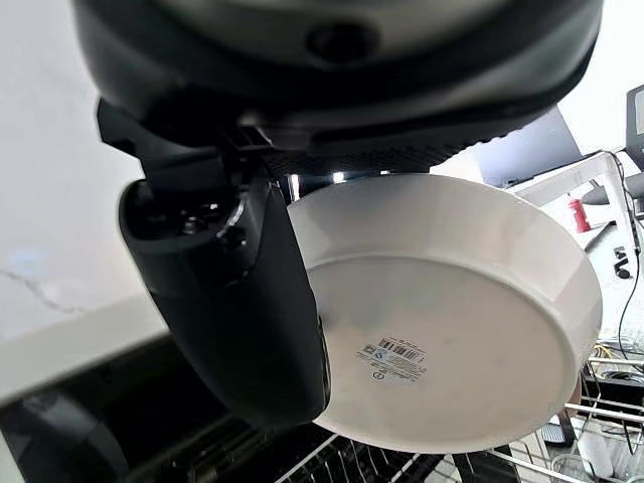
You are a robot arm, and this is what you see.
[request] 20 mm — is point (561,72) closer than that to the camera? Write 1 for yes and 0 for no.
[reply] 0
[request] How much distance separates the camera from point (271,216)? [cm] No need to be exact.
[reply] 7 cm
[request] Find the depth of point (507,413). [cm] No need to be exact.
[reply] 14 cm
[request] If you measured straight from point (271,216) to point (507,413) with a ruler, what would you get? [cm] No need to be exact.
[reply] 15 cm
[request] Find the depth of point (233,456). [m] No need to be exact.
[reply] 0.32 m
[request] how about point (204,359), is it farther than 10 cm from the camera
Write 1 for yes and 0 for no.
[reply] 0
